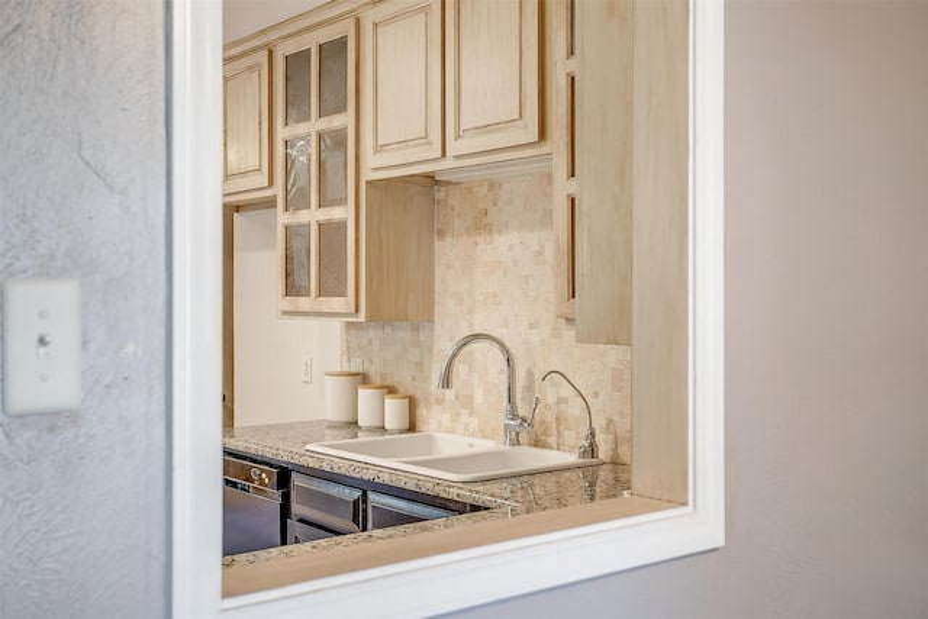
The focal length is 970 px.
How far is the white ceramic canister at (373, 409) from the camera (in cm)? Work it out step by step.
Edge pixels: (373, 384), (373, 429)
Real span ≈ 17.1 cm
Apparent span = 429 - 384 = 45 px
Depth = focal length × real span / apparent span = 970 × 17.1 / 45 = 368.6 cm
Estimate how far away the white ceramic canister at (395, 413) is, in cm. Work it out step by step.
Edge pixels: (397, 393), (397, 432)
Real span ≈ 14.3 cm
Apparent span = 432 - 393 = 39 px
Depth = focal length × real span / apparent span = 970 × 14.3 / 39 = 355.7 cm
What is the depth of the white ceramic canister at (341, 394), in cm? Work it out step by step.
Edge pixels: (343, 371), (343, 424)
Real span ≈ 20.8 cm
Apparent span = 424 - 371 = 53 px
Depth = focal length × real span / apparent span = 970 × 20.8 / 53 = 380.7 cm
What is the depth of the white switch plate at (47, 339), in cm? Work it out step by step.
Edge pixels: (42, 279), (42, 413)
Real span ≈ 11.5 cm
Apparent span = 413 - 279 = 134 px
Depth = focal length × real span / apparent span = 970 × 11.5 / 134 = 83.2 cm
